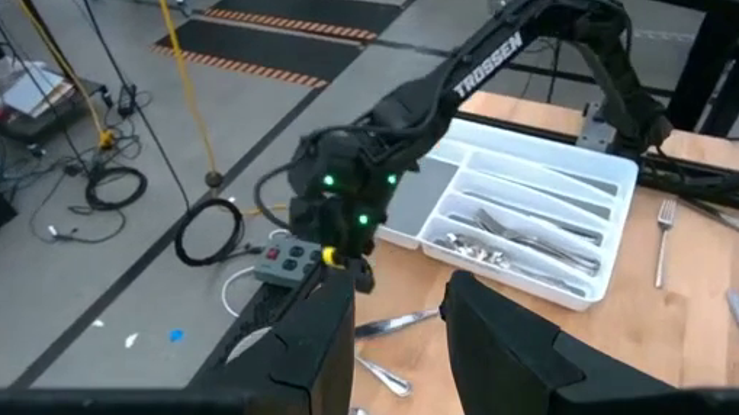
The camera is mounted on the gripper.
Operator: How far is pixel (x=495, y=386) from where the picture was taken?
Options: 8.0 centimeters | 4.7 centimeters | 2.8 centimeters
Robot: 8.0 centimeters
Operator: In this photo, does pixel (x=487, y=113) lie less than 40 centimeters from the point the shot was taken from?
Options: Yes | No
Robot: No
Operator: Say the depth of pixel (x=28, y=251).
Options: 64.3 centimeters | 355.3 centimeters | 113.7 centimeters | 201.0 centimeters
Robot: 201.0 centimeters
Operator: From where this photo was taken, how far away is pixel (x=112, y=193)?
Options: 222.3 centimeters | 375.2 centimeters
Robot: 222.3 centimeters
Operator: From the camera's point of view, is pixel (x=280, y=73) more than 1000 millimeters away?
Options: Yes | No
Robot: Yes
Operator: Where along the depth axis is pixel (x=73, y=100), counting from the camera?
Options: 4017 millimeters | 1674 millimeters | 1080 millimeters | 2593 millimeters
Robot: 2593 millimeters
